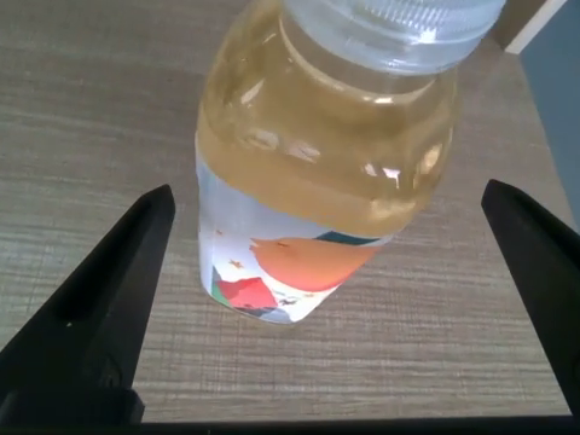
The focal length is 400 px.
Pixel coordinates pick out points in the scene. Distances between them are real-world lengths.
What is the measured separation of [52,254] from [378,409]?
0.18m

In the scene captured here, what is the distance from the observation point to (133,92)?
0.24 meters

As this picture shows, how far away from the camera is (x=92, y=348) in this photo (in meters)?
0.07

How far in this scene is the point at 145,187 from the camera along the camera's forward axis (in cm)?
21.5

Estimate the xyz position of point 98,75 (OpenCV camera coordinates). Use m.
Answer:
(-0.117, -0.087, 0.239)

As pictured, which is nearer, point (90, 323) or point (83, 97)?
point (90, 323)

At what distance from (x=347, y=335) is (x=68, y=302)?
15.2 cm

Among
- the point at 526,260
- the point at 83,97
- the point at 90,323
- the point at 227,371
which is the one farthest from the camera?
the point at 83,97

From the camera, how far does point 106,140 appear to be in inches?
8.76

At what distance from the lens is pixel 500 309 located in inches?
8.85

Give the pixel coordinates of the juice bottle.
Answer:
(322, 169)

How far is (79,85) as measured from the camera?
0.23 m

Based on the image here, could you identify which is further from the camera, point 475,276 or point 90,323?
point 475,276

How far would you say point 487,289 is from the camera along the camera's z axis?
0.750ft

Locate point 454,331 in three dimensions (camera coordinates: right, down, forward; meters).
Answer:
(0.090, 0.063, 0.214)

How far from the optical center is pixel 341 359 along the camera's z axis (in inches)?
7.74

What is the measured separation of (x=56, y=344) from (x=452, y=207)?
9.16 inches

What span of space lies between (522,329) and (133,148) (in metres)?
0.24
